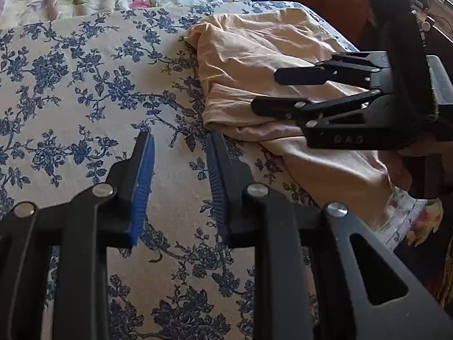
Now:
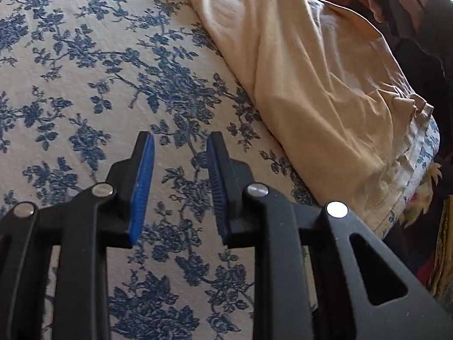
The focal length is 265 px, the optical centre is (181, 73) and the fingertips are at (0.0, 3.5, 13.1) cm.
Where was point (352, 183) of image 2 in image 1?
[361, 208]
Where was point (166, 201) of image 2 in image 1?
[203, 227]
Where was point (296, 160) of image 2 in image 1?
[313, 191]
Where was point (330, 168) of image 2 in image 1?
[341, 194]
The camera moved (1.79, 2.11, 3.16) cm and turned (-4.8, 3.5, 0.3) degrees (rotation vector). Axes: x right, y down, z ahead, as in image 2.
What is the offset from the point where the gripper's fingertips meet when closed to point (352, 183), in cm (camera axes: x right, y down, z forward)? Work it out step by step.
Match in image 1: (361, 208)
Lens distortion: too large to triangulate
Depth: about 16.5 cm
Right of the camera: about 13.7 cm
Down from the camera: about 8.8 cm
From the fingertips = (right, down, depth) - fingertips = (13.7, 8.8, 16.5) - (0.0, 3.5, 13.1) = (13.7, 5.3, 3.4) cm
Between the fingers? no
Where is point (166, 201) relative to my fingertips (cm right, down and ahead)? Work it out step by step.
Match in image 1: (203, 227)
Lens distortion: too large to triangulate
Depth: about 16.8 cm
Right of the camera: about -1.1 cm
Down from the camera: about 8.9 cm
From the fingertips = (right, down, depth) - fingertips = (-1.1, 8.9, 16.8) - (0.0, 3.5, 13.1) = (-1.1, 5.4, 3.7) cm
Between the fingers? no
